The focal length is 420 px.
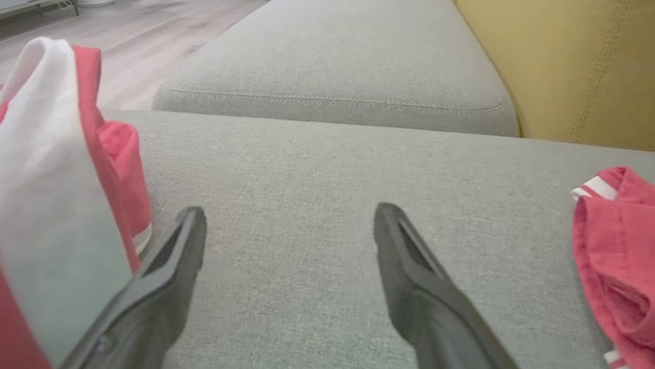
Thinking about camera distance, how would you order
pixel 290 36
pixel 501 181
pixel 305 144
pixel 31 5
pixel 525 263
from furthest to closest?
1. pixel 31 5
2. pixel 290 36
3. pixel 305 144
4. pixel 501 181
5. pixel 525 263

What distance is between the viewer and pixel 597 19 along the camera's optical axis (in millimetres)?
478

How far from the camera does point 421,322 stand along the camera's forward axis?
80mm

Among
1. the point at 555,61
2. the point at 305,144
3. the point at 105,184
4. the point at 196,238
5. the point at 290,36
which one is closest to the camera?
the point at 196,238

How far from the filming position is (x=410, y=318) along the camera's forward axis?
0.085m

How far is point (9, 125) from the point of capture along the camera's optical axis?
0.126 metres

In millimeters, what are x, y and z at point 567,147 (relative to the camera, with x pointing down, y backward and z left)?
(-33, -398, -215)

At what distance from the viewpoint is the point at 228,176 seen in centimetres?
31.5

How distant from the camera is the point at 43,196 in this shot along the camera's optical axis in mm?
123

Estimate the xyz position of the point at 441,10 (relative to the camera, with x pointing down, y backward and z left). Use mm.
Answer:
(-416, -1030, -270)

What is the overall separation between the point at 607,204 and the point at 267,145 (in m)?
0.245

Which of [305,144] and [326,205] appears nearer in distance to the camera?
[326,205]

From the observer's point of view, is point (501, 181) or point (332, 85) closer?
point (501, 181)

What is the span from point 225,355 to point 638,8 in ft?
1.678

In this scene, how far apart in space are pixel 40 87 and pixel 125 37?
96.63 inches

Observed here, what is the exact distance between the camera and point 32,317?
127 mm

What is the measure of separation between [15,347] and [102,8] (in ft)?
11.665

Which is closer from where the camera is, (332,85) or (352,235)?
(352,235)

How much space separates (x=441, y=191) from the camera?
304mm

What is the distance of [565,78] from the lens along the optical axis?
53.3 cm

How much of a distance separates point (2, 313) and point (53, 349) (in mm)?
21

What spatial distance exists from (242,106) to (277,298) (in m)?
0.435

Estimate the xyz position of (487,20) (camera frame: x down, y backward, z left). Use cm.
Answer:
(-34.2, -90.8, -33.2)
